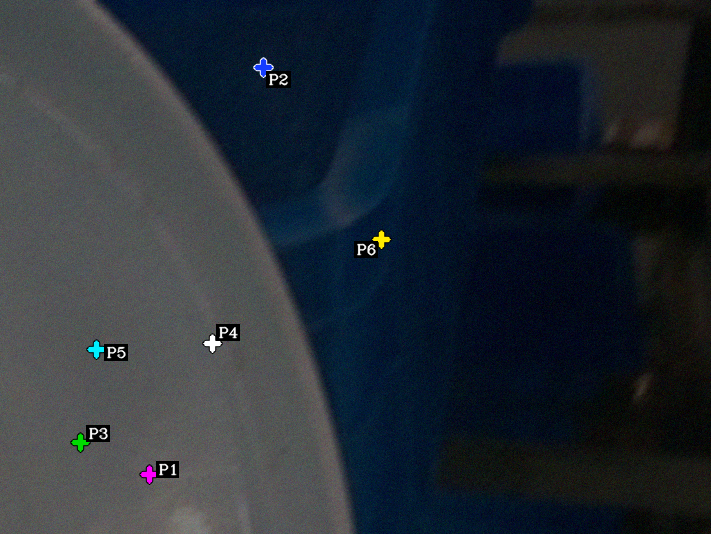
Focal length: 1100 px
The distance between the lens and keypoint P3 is 12 centimetres.
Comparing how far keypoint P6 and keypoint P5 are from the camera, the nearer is keypoint P5.
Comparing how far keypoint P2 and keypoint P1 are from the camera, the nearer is keypoint P1.
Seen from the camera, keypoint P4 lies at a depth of 11 centimetres.
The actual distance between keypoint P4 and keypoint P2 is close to 56 centimetres.
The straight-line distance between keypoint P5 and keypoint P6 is 14 centimetres.
